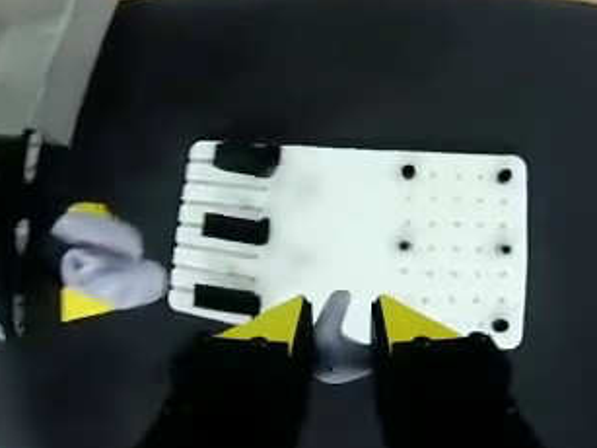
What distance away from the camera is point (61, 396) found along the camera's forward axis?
387 millimetres

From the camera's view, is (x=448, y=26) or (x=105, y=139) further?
(x=105, y=139)

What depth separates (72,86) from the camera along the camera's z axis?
41.4 centimetres

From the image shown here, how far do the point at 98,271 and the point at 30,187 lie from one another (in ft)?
0.312

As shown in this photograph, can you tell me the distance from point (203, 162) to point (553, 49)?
13.75 inches

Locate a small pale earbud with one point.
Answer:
[337, 347]

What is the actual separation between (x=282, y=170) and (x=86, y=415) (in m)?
0.346

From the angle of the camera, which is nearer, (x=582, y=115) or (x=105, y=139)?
(x=582, y=115)

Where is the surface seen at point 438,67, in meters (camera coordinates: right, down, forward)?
(0.125, -0.139, 0.335)

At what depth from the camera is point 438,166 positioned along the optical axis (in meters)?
0.318

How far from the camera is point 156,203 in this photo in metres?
0.387

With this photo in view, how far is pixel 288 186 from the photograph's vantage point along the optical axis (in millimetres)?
348

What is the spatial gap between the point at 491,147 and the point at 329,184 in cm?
14.0

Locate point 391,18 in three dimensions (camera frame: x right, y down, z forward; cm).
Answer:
(8.8, -19.7, 35.5)

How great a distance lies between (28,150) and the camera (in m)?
0.218

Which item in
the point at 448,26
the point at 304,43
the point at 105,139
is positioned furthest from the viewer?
the point at 105,139

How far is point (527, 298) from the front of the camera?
0.288 metres

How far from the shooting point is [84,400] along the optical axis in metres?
0.377
